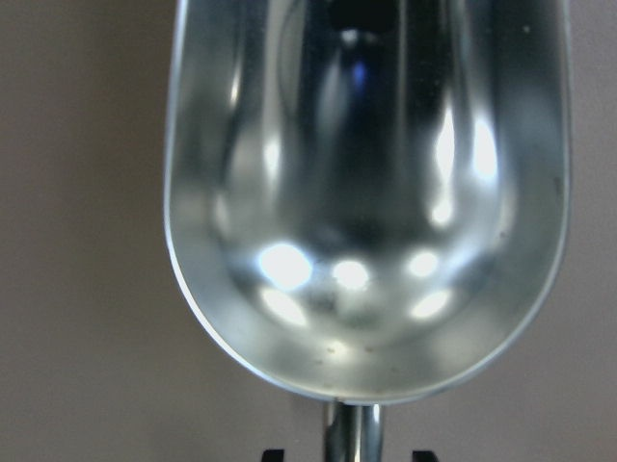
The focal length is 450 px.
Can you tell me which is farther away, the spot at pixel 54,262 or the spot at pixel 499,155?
the spot at pixel 54,262
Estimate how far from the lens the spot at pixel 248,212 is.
14.1 centimetres
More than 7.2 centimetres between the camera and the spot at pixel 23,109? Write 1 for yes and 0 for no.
1
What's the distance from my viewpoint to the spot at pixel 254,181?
14.0 centimetres
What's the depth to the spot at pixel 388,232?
14.1 centimetres
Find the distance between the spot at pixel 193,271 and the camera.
13.6 centimetres
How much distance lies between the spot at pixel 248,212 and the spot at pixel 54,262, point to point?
8.0 centimetres
